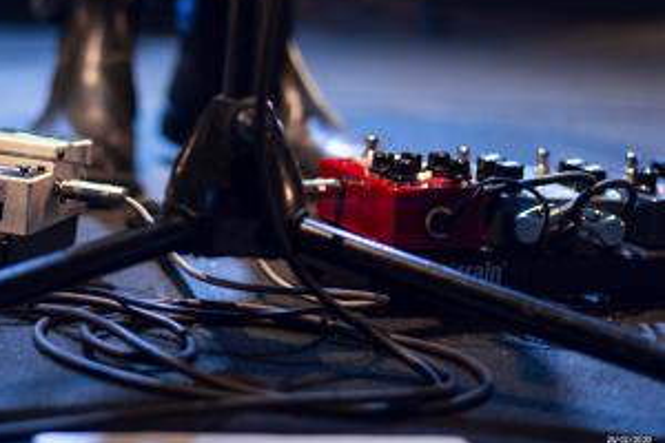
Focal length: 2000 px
distance camera the cable connector jack located at (94, 191)
A) 2.9 m
B) 1.5 m
B

What is the true 3D distance from the cable connector jack located at (94, 191) to the spot at (541, 264)?
A) 0.4 m
B) 0.5 m
C) 0.2 m
A

For this image, determine the depth of the spot at (590, 262).
A) 0.8 m
B) 1.6 m
B

I need to know: is the black boot located at (96, 83) nearer the camera than the spot at (541, 264) is?
A) Yes
B) No
B

Please tell me the depth of the spot at (420, 173) as seen from the camera.
A) 0.8 m
B) 0.5 m
C) 0.2 m
D) 1.6 m
D

camera to the spot at (338, 182) distance pls
A) 1.6 m
B) 1.1 m
C) 2.3 m
D) 3.2 m
A

Please compute the straight-line distance between the black boot located at (96, 83) and the spot at (420, 173).
A) 1.0 m
B) 0.5 m
B

What's the as-the-crow-flies distance from the spot at (590, 262) to the spot at (338, 182)?
A) 0.2 m
B) 0.3 m
C) 0.1 m
A

